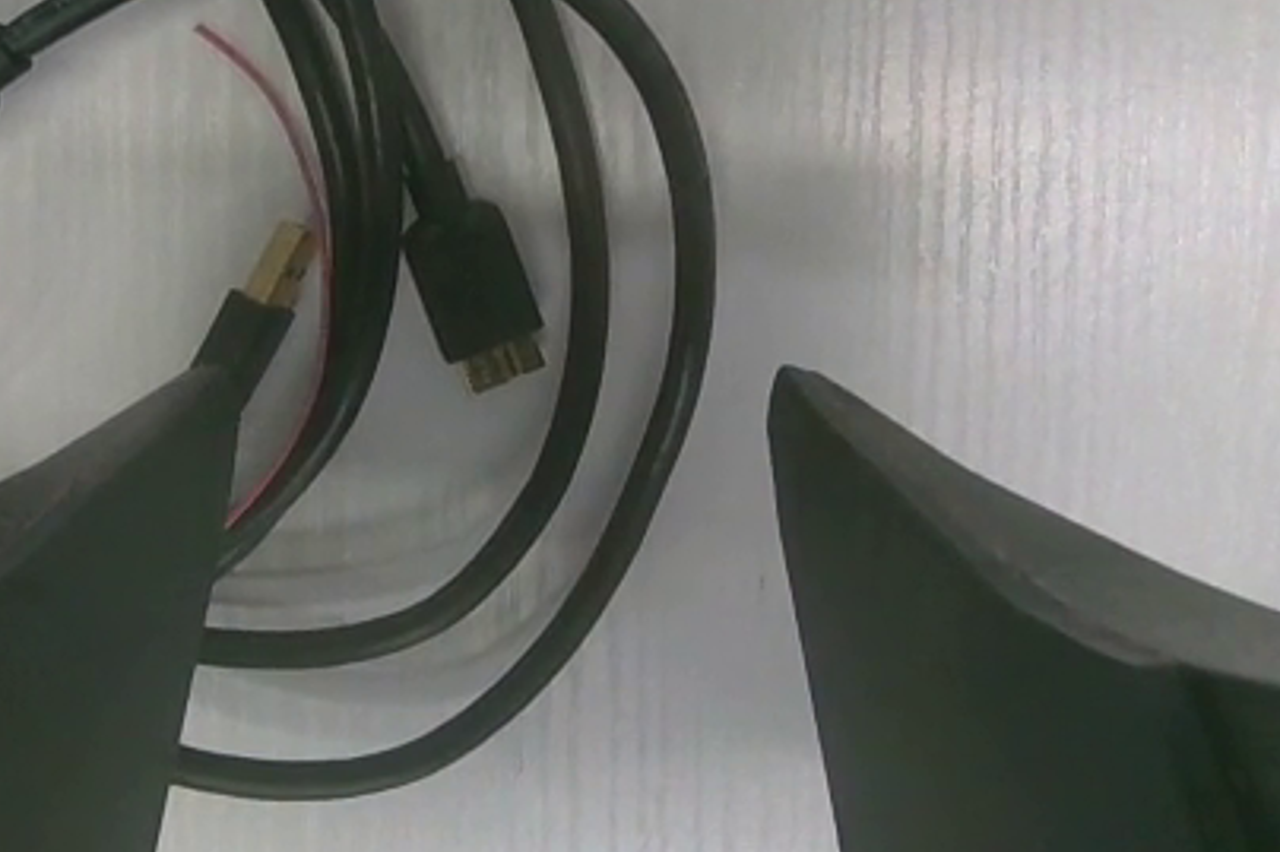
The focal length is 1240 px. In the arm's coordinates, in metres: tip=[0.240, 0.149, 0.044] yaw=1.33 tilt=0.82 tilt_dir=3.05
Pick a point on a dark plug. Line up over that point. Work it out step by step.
Dark plug: pixel (476, 289)
Spot straight below the gripper: (531, 376)
Offset right in the picture ≈ -0.007 m
Offset up in the picture ≈ 0.013 m
Picture right, in the arm's axes = (cos(yaw), sin(yaw)) = (cos(1.33), sin(1.33)) = (0.238, 0.971)
Picture up, in the arm's axes = (-sin(yaw), cos(yaw)) = (-0.971, 0.238)
Move = offset right × picture right + offset up × picture up = -0.007 × (0.238, 0.971) + 0.013 × (-0.971, 0.238) = (-0.014, -0.004) m
New position = tip + move = (0.240, 0.149) + (-0.014, -0.004) = (0.226, 0.145) m
Distance to move = √((-0.014)² + (-0.004)²) = 0.015 m
Lined up to begin with (within 0.02 m)? 0.015 < 0.02, so yes
